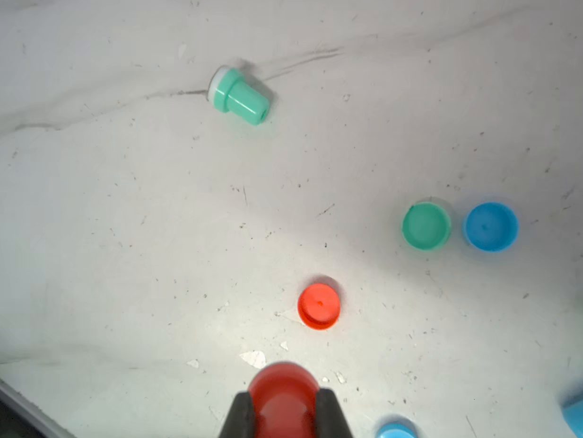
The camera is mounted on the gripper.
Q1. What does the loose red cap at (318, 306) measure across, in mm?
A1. about 28 millimeters

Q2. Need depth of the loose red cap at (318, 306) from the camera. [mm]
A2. about 203 millimeters

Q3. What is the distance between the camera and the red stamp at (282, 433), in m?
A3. about 0.075 meters

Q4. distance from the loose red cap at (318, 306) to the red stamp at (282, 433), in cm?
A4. about 13.0 centimeters

